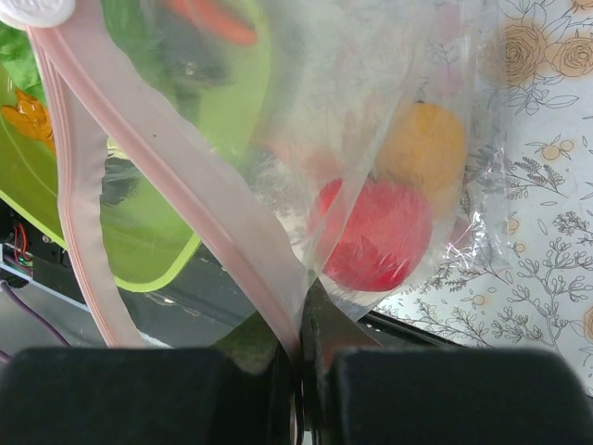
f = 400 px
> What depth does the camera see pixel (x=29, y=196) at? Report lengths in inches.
16.1 in
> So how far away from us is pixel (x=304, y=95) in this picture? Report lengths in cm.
34.6 cm
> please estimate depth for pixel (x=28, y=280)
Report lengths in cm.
53.3 cm
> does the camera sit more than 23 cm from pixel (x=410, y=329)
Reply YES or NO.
YES
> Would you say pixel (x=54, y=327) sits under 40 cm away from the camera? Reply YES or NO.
NO
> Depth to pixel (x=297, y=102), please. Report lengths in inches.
13.7 in
